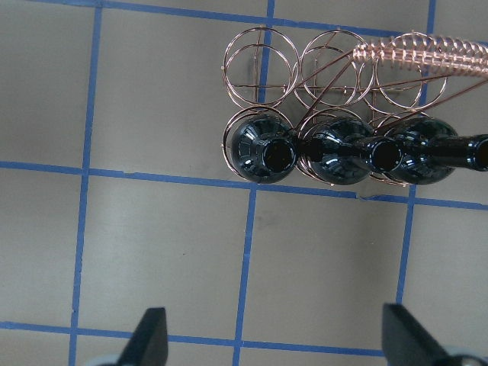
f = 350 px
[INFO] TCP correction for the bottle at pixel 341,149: 8 centimeters right, 7 centimeters up.
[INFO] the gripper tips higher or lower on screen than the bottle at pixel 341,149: Lower.
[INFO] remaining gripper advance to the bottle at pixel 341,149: 18 centimeters.
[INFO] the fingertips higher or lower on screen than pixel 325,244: Lower.
